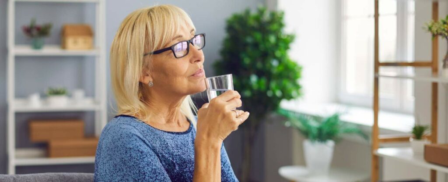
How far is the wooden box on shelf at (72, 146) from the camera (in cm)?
347.1
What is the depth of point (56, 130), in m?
3.53
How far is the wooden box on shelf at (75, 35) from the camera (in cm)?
356.1
